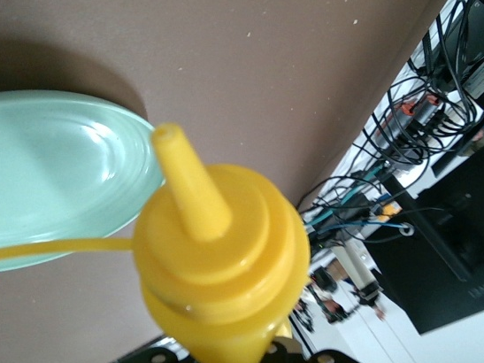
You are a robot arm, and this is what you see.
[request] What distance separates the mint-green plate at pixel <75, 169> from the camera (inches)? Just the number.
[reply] 11.3
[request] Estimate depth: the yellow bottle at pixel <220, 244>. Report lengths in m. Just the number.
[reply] 0.084
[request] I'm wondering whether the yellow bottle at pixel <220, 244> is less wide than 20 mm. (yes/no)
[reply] no
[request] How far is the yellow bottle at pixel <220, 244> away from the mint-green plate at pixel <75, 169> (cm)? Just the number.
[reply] 25.8
